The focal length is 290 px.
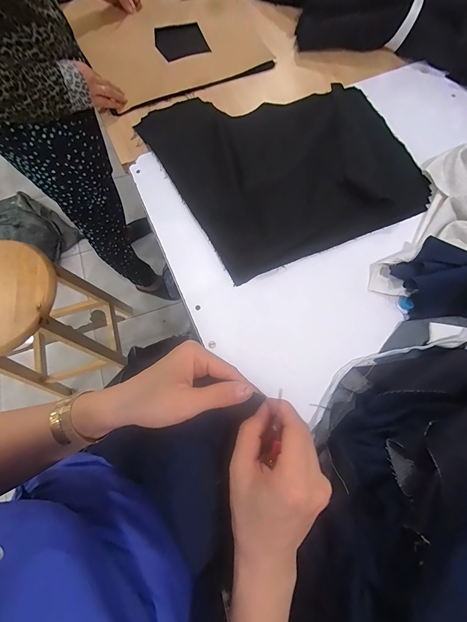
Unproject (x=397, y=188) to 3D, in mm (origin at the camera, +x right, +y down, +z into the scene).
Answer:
(302, -227, 534)

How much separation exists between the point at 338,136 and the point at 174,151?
31.4 centimetres

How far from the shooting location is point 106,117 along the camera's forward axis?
2.086 ft

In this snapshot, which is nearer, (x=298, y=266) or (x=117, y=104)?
(x=298, y=266)

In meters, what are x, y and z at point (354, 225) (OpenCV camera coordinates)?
(0.215, -0.152, 0.513)

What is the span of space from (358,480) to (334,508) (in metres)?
0.042

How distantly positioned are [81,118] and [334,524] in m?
0.833

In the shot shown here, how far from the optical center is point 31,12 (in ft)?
1.522

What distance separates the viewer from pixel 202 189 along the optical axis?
0.536 metres

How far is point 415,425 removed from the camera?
347mm

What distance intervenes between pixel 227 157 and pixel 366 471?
1.771ft

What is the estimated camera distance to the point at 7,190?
136.8 centimetres

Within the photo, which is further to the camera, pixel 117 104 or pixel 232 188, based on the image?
pixel 117 104

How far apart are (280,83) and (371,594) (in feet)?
2.808

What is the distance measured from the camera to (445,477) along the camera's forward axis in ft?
0.927

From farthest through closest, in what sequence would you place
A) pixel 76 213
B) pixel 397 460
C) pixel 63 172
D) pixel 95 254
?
pixel 95 254 > pixel 76 213 > pixel 63 172 > pixel 397 460

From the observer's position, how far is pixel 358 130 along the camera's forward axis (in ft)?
1.832

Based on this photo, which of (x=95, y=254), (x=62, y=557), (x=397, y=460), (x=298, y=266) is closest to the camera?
(x=62, y=557)

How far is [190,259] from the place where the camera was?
19.56 inches

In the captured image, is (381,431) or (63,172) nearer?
(381,431)

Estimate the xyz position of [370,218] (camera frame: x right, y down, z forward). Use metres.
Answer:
(0.246, -0.166, 0.517)

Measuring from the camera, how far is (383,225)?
0.516 metres

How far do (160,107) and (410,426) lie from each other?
753mm
